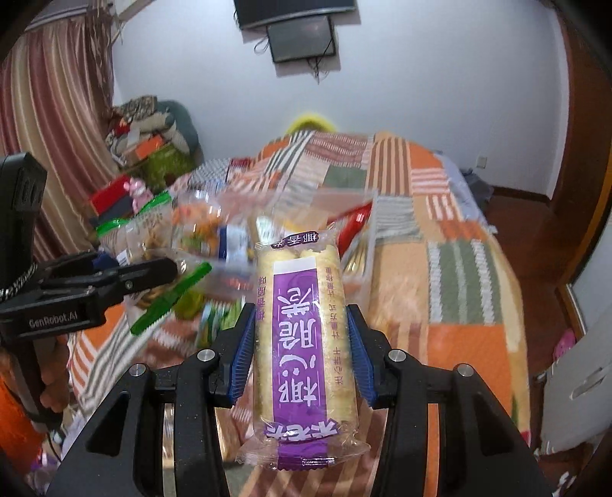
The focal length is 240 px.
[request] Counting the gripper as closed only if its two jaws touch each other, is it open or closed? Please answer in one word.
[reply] Open
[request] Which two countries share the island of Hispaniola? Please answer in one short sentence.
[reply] Haiti and the Dominican Republic share the island of Hispaniola.
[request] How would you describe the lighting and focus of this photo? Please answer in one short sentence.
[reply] The room is lit moderately and softly, and the foreground is reasonably sharp while the background is somewhat hazy.
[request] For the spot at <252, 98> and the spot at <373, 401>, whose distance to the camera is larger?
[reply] the spot at <252, 98>
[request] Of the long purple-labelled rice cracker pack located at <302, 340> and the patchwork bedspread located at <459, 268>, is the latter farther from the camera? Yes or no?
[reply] yes
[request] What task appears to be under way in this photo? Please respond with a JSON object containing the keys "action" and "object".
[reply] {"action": "picking up or moving", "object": "packaged snack"}
